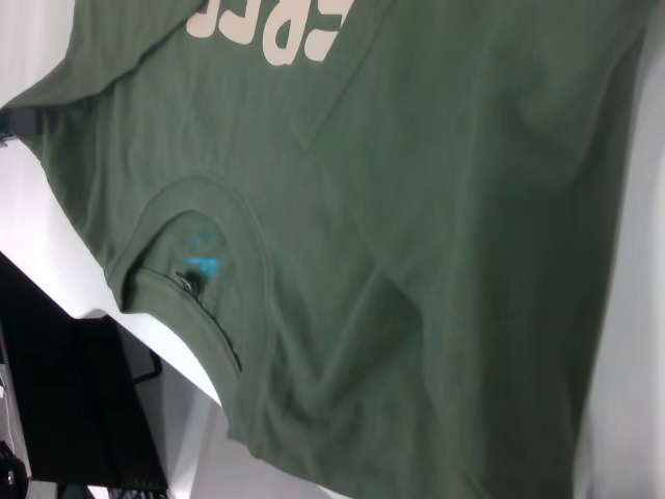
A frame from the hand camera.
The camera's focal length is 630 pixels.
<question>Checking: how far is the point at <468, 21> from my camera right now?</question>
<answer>approx. 0.220 m</answer>
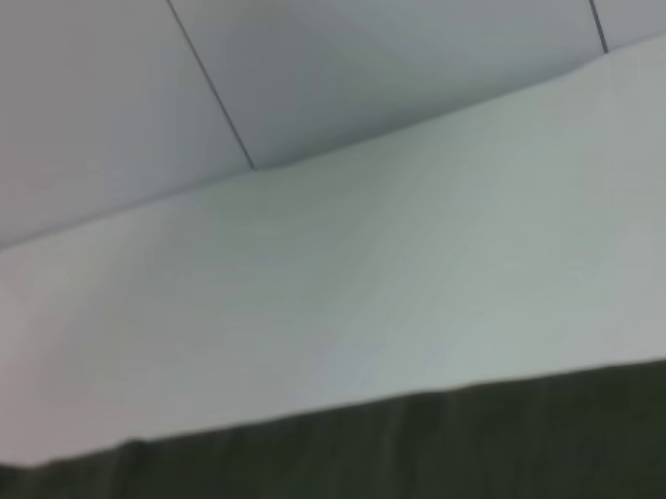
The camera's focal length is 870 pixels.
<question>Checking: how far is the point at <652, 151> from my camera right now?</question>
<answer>approx. 0.612 m</answer>
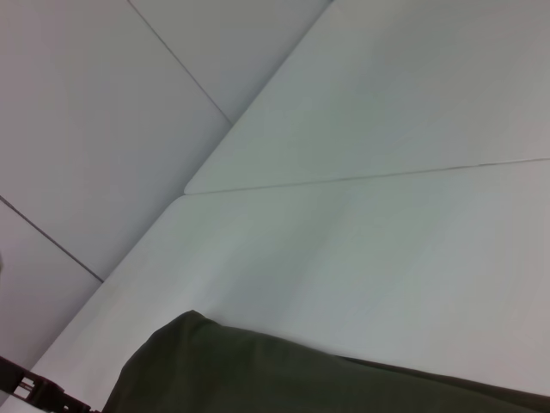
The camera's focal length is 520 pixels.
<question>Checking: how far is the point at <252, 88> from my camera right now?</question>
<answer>approx. 1.077 m</answer>
